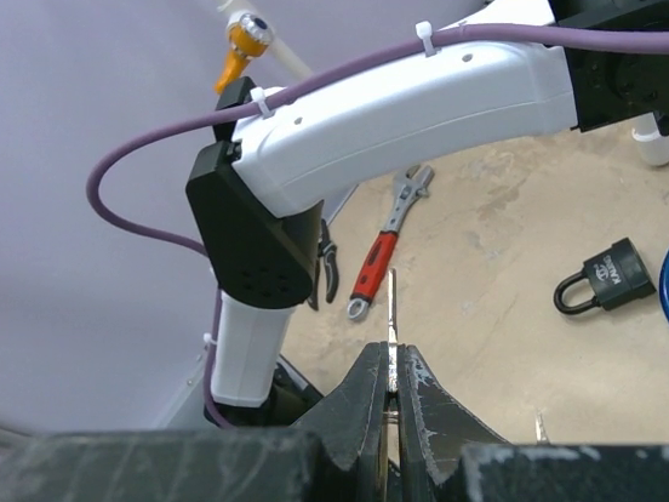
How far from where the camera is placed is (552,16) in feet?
0.76

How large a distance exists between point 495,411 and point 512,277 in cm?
15.0

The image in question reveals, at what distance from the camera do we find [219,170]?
0.922 feet

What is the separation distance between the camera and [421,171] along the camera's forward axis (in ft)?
2.46

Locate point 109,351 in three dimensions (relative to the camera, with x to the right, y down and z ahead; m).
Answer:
(-0.327, 0.148, 0.813)

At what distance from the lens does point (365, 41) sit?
884 millimetres

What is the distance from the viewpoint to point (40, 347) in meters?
0.77

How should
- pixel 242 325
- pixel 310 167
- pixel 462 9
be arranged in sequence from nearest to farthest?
pixel 310 167 → pixel 242 325 → pixel 462 9

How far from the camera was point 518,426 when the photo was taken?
0.46 metres

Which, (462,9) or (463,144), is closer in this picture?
(463,144)

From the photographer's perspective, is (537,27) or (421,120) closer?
(537,27)

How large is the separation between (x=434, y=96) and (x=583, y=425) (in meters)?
0.32

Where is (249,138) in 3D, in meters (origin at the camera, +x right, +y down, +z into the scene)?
(-0.045, -0.060, 0.292)

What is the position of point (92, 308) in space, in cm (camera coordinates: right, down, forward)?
(-33.8, 8.2, 78.7)

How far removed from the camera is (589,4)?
8.94 inches

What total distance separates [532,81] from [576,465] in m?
0.24

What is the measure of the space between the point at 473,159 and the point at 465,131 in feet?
1.51

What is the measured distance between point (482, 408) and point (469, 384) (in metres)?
0.03

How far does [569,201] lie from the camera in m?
0.56

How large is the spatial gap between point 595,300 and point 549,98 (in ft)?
0.92

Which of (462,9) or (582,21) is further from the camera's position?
(462,9)

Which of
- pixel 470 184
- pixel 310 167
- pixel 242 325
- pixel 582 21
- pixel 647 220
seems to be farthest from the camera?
pixel 470 184

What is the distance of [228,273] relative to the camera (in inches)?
13.51
